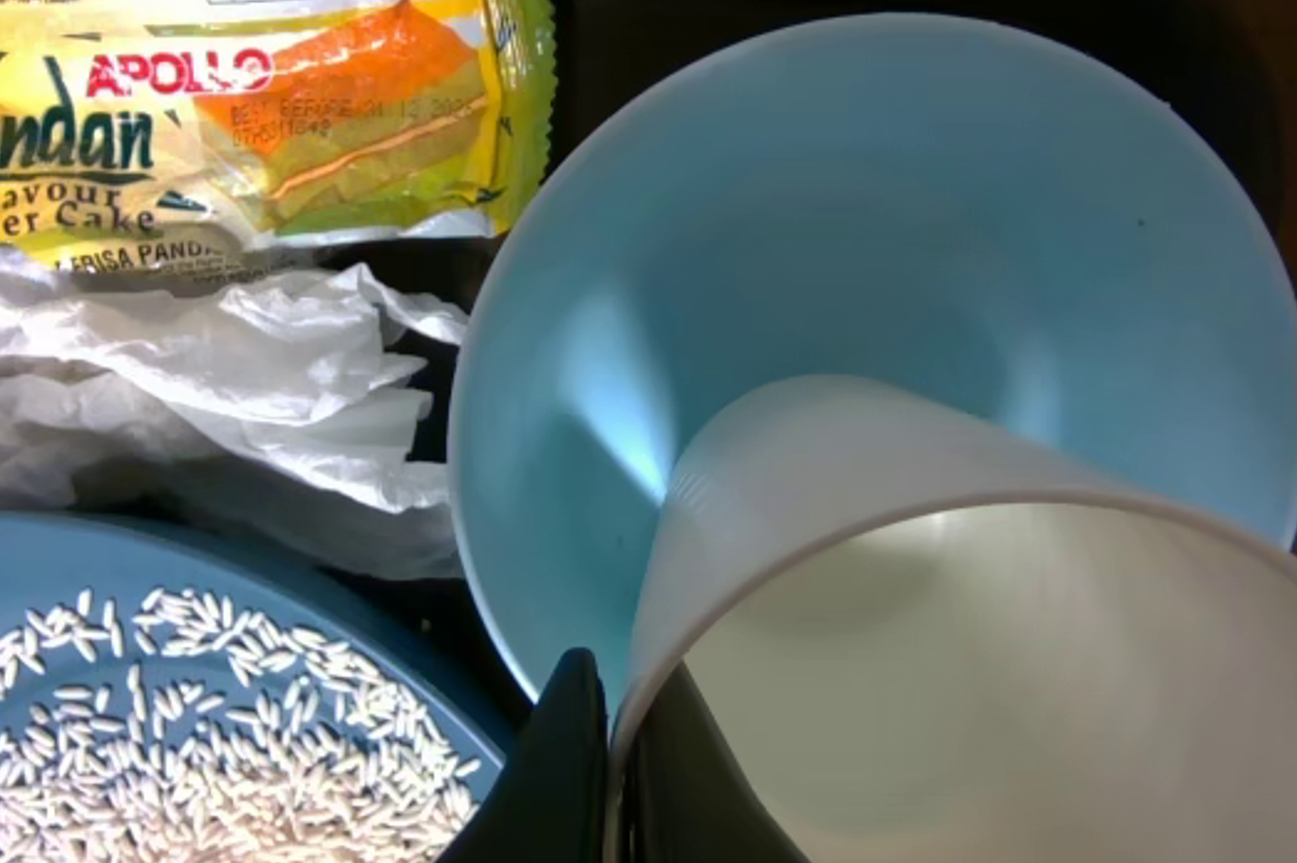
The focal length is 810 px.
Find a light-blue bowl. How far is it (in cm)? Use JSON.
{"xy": [898, 202], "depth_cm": 13.3}
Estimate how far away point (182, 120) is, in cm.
14.5
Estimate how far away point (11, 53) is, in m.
0.138
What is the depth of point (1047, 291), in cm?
13.3
